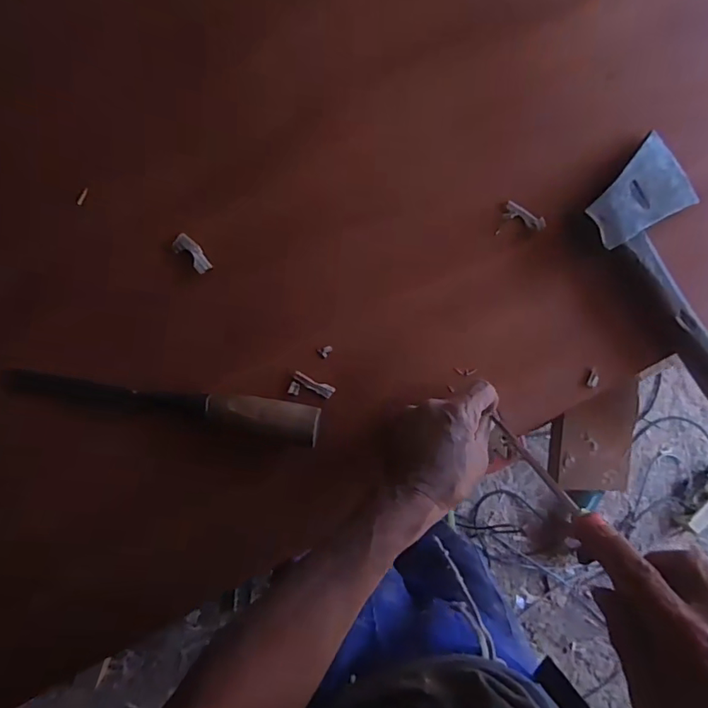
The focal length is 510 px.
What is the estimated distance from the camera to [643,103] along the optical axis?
48.2 cm

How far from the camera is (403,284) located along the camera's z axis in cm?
52.3

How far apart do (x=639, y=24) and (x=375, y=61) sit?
0.25m

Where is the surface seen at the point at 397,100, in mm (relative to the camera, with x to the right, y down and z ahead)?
(42, -241, 481)

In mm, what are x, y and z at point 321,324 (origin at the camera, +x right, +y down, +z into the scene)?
(-32, -29, 497)

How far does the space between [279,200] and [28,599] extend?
0.52m

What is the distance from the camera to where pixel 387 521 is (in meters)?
0.40

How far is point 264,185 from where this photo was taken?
449 mm

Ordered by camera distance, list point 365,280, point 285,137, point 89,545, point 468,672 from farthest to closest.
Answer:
point 89,545 > point 365,280 > point 285,137 > point 468,672

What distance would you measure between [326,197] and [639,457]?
1.18m

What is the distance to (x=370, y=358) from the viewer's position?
1.704 ft

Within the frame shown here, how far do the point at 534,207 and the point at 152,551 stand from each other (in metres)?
0.65

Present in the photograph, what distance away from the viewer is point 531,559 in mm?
1260

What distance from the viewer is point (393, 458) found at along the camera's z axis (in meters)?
0.45

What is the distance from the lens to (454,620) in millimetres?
482

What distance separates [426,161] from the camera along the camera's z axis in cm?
50.2

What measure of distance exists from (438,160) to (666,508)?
47.83 inches

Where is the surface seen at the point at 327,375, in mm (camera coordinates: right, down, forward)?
(-26, 21, 499)

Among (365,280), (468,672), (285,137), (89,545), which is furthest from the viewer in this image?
(89,545)

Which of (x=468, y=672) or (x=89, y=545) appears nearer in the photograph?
(x=468, y=672)

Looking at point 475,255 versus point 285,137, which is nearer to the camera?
point 285,137

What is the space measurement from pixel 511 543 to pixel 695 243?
0.94 m

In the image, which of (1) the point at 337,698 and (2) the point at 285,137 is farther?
(2) the point at 285,137
